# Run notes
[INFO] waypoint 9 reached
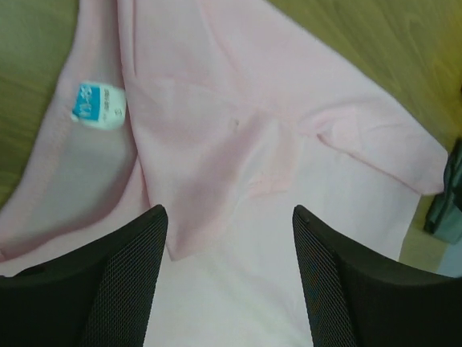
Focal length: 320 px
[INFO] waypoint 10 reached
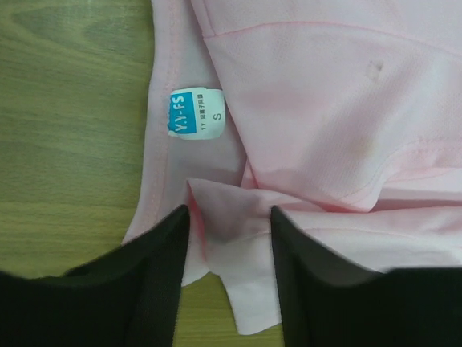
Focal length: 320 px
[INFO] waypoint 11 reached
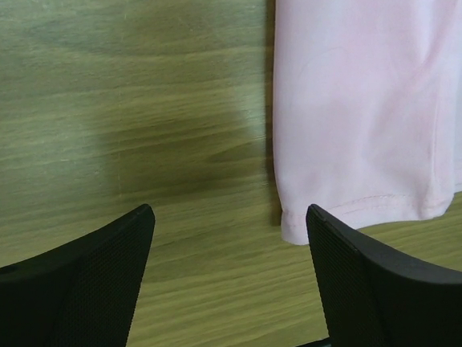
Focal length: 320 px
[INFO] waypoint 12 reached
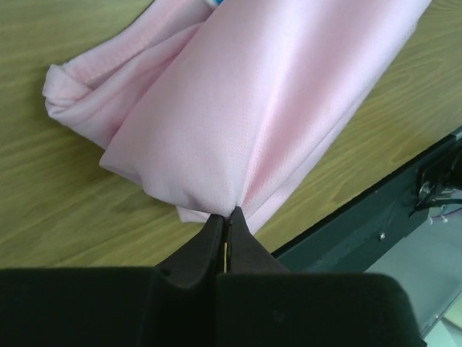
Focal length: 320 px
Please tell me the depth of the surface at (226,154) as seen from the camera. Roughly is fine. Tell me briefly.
5 in or so.
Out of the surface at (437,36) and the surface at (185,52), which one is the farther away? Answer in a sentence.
It would be the surface at (437,36).
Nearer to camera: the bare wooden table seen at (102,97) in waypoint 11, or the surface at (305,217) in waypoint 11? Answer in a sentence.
The bare wooden table seen at (102,97) in waypoint 11 sits closer.
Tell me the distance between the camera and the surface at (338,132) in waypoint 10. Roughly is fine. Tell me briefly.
Depth: 7 in.
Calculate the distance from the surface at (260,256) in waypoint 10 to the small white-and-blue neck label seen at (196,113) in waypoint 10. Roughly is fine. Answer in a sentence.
The distance is about 4 in.
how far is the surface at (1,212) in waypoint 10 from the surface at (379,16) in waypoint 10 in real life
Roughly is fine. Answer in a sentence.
The distance is about 9 in.
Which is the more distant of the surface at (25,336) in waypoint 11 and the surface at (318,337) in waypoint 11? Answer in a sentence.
The surface at (318,337) in waypoint 11 is further.
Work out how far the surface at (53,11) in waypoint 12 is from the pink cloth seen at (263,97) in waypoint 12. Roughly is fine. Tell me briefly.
About 4 in, straight-line.
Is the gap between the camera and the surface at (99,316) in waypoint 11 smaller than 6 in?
yes
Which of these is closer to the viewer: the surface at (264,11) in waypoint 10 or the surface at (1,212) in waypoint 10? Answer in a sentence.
The surface at (264,11) in waypoint 10 is closer to the camera.
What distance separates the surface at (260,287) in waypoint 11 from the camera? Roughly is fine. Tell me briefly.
Approximately 9 in.
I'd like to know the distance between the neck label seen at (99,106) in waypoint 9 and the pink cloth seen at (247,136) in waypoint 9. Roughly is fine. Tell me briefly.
5 in or so.
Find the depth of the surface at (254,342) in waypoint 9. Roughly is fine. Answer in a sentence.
It's about 14 in away.
